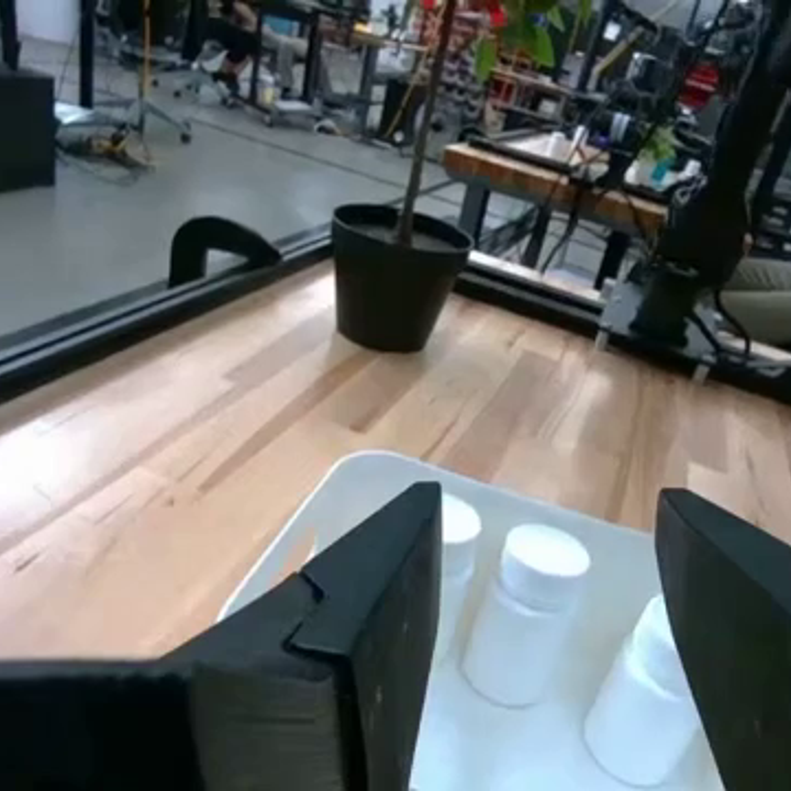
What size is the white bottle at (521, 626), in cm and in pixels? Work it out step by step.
Physical size: about 7.9 cm
Edge pixels: (497, 701), (554, 530)
Size in the image = sqrt((554 - 497)^2 + (701 - 530)^2) = 180 px
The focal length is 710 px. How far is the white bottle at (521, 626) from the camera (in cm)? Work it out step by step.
Depth = focal length * physical size / size in the image = 710 * 7.9 / 180 = 31.2 cm
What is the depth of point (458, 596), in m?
0.316
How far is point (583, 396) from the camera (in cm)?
62.4
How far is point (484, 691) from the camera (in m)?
0.310
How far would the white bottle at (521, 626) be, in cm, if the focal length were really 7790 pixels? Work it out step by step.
Depth = focal length * physical size / size in the image = 7790 * 7.9 / 180 = 341.9 cm
